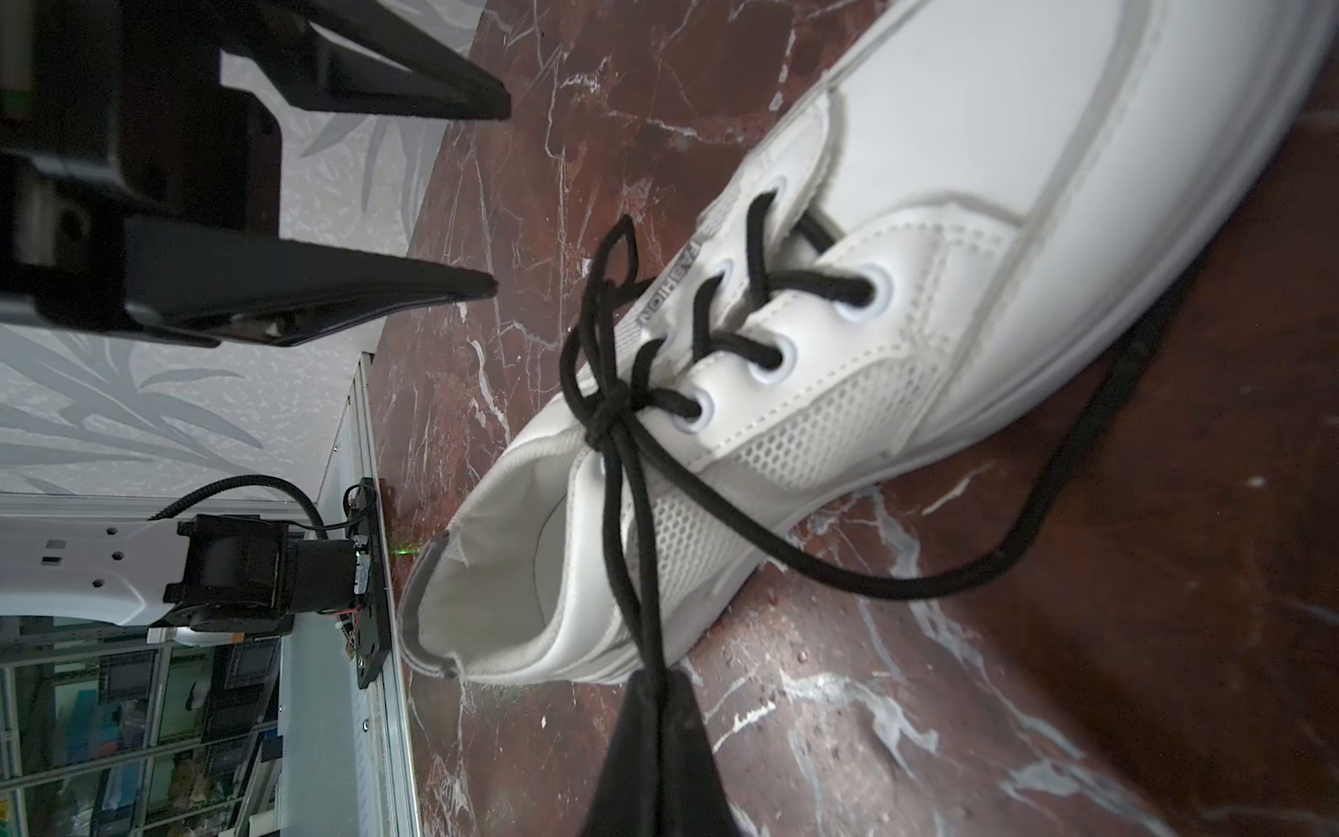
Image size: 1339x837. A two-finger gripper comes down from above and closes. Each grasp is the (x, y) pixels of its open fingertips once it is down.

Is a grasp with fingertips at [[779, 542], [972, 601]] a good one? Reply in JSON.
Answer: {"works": false, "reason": "blocked"}

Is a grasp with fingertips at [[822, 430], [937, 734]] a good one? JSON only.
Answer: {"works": false, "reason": "blocked"}

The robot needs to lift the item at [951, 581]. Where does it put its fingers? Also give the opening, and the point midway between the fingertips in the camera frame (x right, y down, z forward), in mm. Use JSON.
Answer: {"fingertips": [[863, 639], [909, 525]], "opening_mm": 26, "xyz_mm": [50, 33, 102]}

